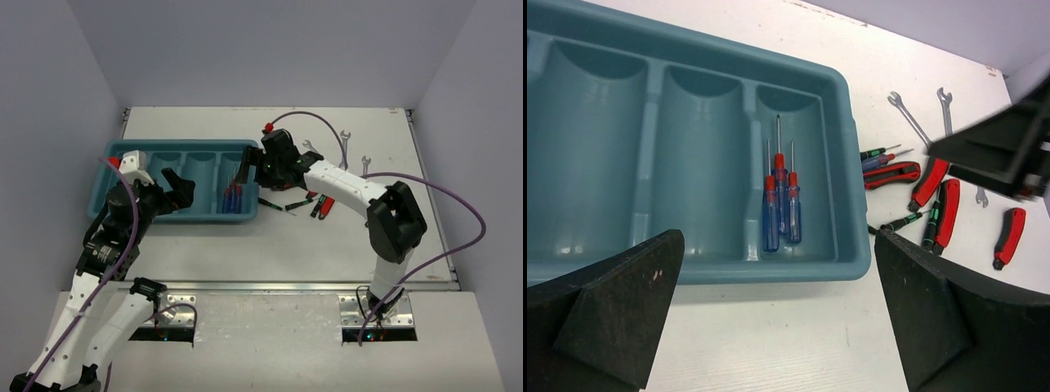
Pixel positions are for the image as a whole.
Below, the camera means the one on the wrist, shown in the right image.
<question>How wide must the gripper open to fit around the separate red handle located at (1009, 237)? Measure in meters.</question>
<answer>0.037m</answer>
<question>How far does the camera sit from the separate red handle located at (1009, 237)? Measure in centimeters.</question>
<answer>60.5cm</answer>
